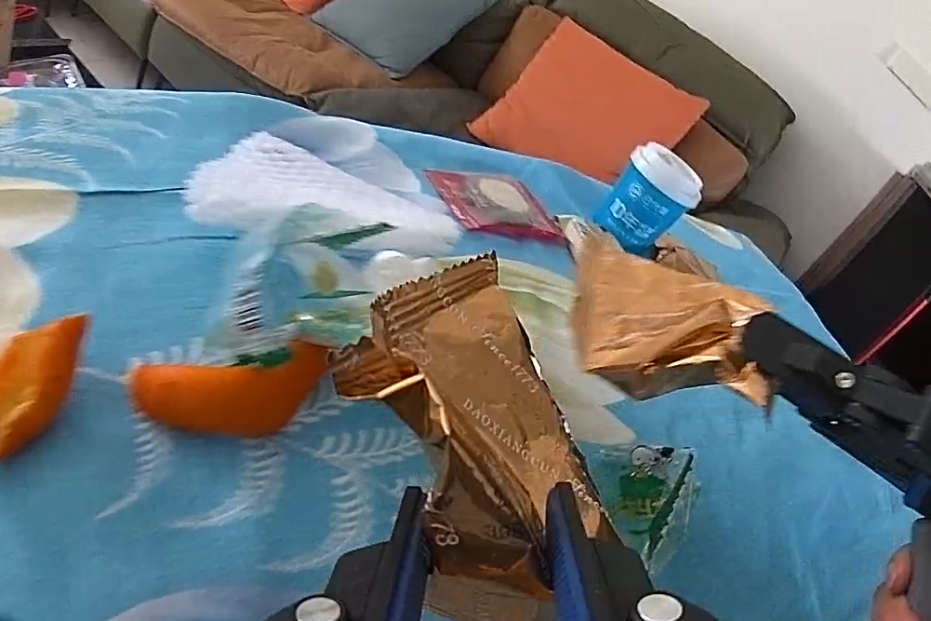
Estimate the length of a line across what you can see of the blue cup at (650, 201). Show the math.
Actual size ≈ 5.2 cm
Endpoints: (619, 175), (674, 222)
Size in pixels = √((674 - 619)² + (222 - 175)²) = 72 px
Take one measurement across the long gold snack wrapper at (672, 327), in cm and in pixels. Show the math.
Actual size ≈ 5.3 cm
Endpoints: (644, 399), (694, 274)
Size in pixels = √((694 - 644)² + (399 - 274)²) = 135 px
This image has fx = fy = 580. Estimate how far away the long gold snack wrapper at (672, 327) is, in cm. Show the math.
Depth = focal length · actual size / size in pixels = 580 · 5.3 / 135 = 22.8 cm
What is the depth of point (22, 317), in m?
0.146
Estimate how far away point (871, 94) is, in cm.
122.3
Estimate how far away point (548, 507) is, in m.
0.109
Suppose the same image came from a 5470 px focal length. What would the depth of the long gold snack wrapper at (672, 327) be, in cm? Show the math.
Depth = focal length · actual size / size in pixels = 5470 · 5.3 / 135 = 214.7 cm
